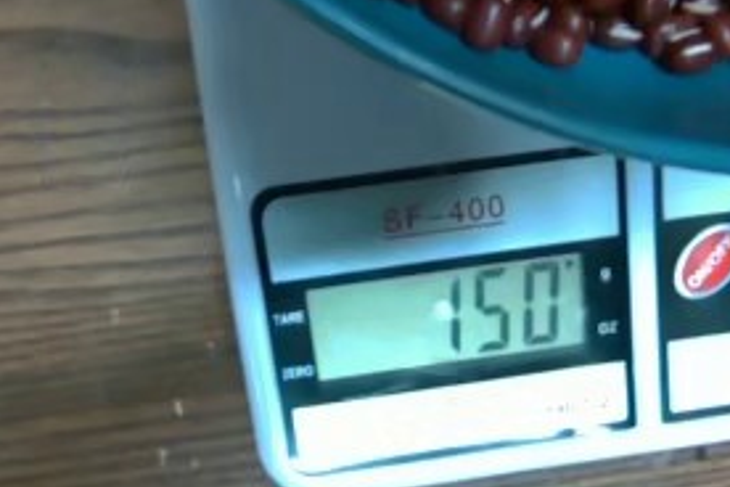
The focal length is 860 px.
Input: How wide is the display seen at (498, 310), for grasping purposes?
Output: 18 millimeters
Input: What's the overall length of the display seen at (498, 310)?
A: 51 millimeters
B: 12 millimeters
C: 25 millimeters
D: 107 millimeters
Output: A
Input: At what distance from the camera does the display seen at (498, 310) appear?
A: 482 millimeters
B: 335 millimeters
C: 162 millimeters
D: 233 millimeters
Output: C
